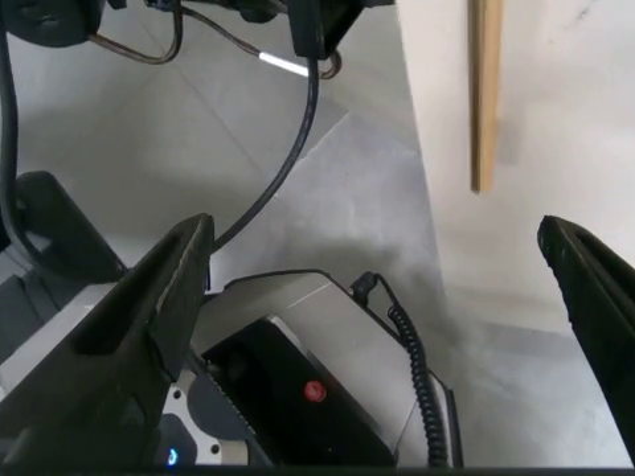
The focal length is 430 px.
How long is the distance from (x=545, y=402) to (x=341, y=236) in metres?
0.48

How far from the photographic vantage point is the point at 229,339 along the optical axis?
65.2 cm

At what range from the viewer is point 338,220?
0.93 m

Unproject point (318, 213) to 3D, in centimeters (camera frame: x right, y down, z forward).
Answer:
(0.4, -5.3, 95.1)

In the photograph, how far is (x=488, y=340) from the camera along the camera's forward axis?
0.73 metres

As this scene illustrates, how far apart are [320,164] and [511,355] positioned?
1.822 feet

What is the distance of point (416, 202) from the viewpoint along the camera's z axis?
86.4cm

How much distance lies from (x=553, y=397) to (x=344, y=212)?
0.51 metres

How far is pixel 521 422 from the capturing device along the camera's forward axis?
2.180ft

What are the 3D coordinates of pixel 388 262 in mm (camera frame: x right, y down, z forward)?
(141, 49, 850)

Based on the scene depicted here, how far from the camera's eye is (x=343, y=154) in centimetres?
97.0

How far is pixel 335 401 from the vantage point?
1.937ft

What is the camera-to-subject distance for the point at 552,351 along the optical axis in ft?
2.23

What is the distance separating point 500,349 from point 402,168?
15.97 inches

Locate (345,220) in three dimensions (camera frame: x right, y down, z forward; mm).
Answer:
(62, -37, 917)

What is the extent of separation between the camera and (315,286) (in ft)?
2.11

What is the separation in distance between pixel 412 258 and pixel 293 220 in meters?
0.29

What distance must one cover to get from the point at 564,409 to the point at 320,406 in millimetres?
384
